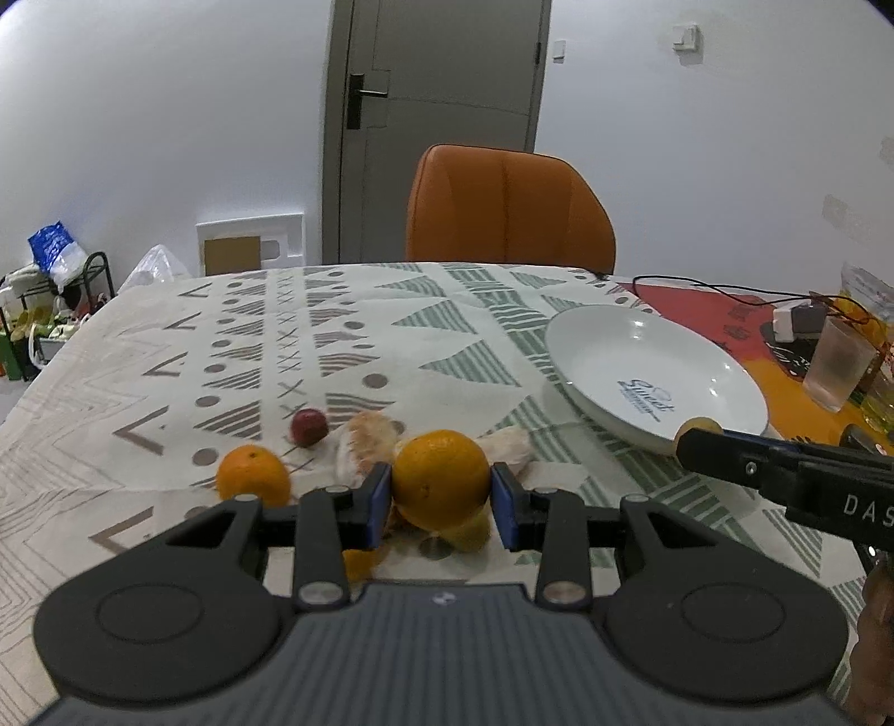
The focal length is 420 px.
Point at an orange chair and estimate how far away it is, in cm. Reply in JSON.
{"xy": [509, 207], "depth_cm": 81.7}
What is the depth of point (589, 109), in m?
1.22
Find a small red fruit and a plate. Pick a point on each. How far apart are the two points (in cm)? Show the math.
Small red fruit: at (309, 428), depth ≈ 24.5 cm
Plate: at (604, 335), depth ≈ 37.7 cm
Gap across the image ≈ 24.6 cm
Depth gap = 37.7 - 24.5 = 13.2 cm
Total distance = √(gap across the image² + depth gap²) = √(24.6² + 13.2²) = 27.9 cm
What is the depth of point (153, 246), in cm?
128.5
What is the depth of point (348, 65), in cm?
124.4
